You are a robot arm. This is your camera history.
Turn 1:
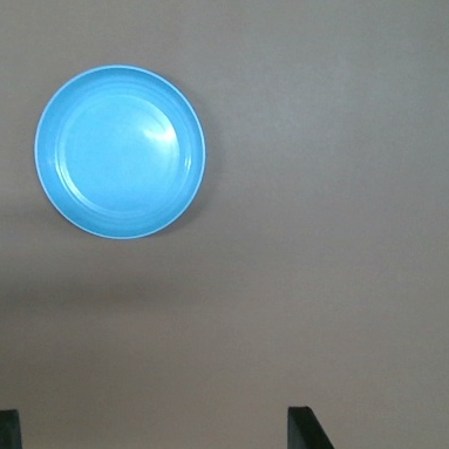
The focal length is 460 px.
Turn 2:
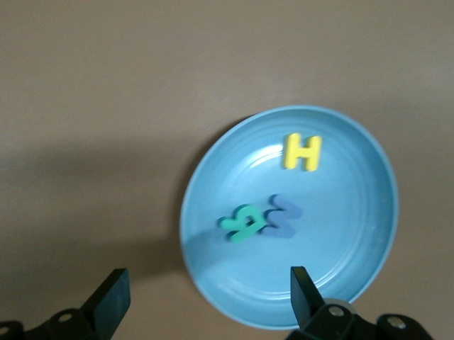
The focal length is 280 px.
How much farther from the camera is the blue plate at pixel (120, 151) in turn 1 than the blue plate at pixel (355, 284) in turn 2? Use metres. 0.280 m
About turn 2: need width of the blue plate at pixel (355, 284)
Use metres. Roughly 0.197 m
